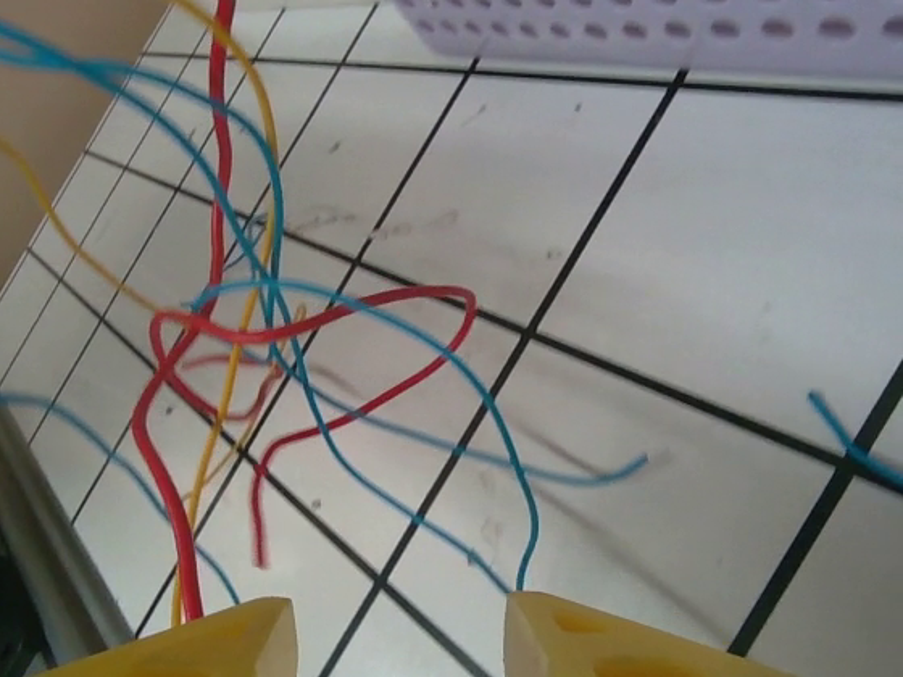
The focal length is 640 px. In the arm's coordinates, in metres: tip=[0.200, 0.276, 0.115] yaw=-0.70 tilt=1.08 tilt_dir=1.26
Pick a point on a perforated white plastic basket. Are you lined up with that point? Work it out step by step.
Perforated white plastic basket: pixel (850, 39)
Going straight down, the gripper lands at: (626, 672)
Error right in the picture ≈ 0.096 m
Error up in the picture ≈ 0.147 m
Picture right, in the arm's axes = (cos(yaw), sin(yaw)) = (cos(-0.70), sin(-0.70)) = (0.765, -0.644)
Picture up, in the arm's axes = (-sin(yaw), cos(yaw)) = (0.644, 0.765)
Move = error right × picture right + error up × picture up = 0.096 × (0.765, -0.644) + 0.147 × (0.644, 0.765) = (0.168, 0.051) m
Goal = tip + move = (0.200, 0.276) + (0.168, 0.051) = (0.368, 0.327) m
Length of the move = √(0.168² + 0.051²) = 0.176 m
Lined up (within 0.02 m)? 0.176 ≥ 0.02, so no
